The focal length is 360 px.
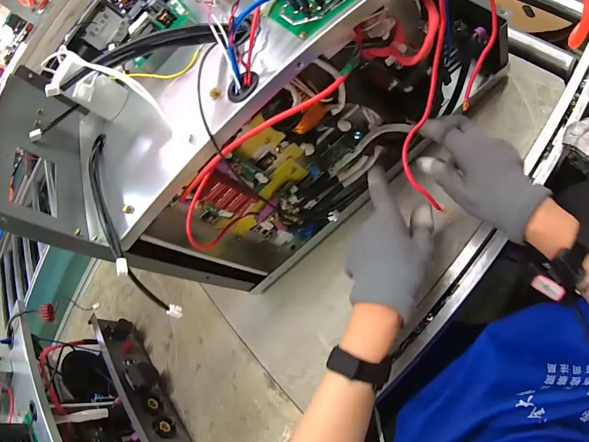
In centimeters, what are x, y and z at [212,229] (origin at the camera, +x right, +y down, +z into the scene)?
(-9.8, 1.0, 41.6)

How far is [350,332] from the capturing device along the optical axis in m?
0.327

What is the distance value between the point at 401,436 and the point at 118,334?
0.509 m

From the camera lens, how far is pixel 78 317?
32.25 inches

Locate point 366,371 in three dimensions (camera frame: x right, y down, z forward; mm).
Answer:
(65, 140, 303)

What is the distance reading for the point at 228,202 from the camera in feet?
1.177

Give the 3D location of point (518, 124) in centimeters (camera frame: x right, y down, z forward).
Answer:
(29.8, -13.1, 39.5)

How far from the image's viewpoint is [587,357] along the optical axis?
0.912ft

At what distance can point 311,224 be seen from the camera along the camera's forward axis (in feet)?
1.629

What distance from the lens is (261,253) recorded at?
20.02 inches

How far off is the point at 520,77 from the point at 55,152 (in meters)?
0.619

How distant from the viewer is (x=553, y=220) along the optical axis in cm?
26.3

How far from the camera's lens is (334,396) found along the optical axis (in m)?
0.297

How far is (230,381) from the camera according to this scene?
0.506 metres
